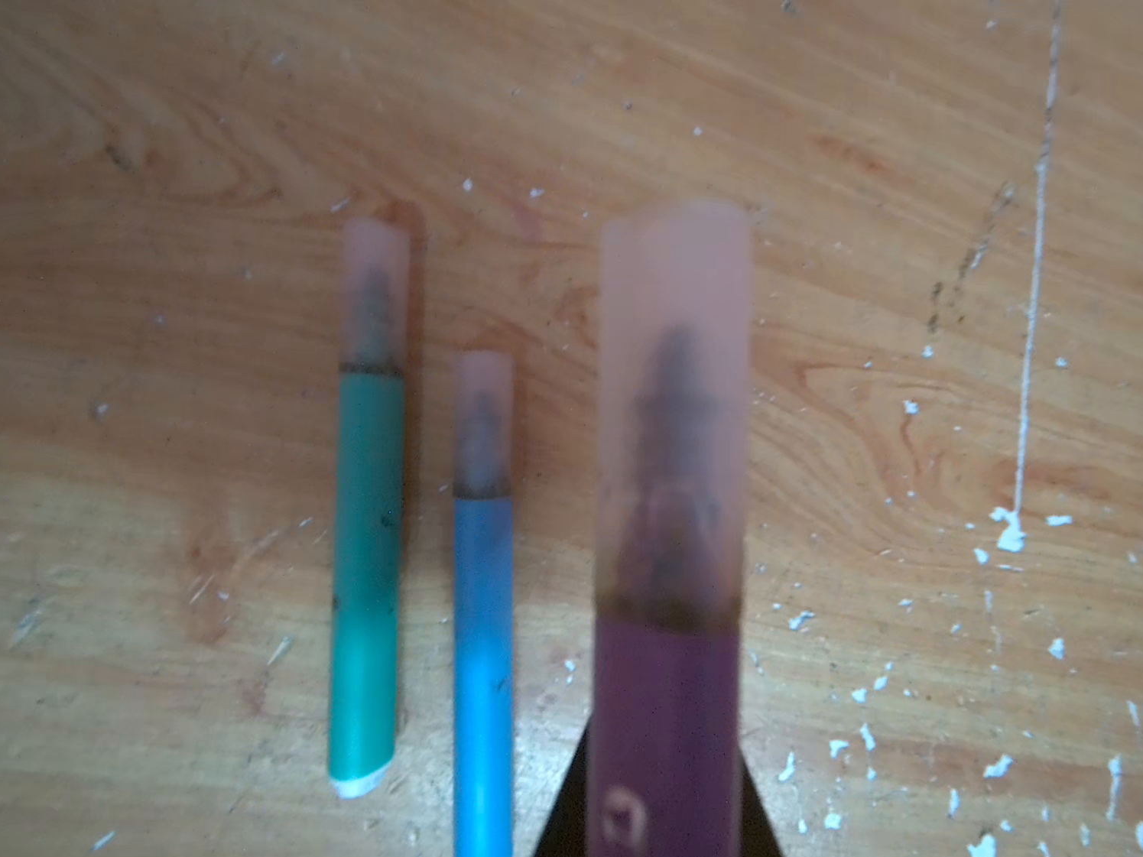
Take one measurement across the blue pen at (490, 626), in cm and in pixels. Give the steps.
True size ≈ 1.5 cm
Edge pixels: (454, 626), (512, 626)
Apparent size = 512 - 454 = 58 px
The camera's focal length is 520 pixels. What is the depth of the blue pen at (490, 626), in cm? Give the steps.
Depth = focal length · true size / apparent size = 520 · 1.5 / 58 = 13.4 cm
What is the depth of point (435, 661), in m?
0.143
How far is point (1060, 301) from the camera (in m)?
0.183
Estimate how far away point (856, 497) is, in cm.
16.8
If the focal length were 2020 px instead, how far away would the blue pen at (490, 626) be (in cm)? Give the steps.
Depth = focal length · true size / apparent size = 2020 · 1.5 / 58 = 52.2 cm
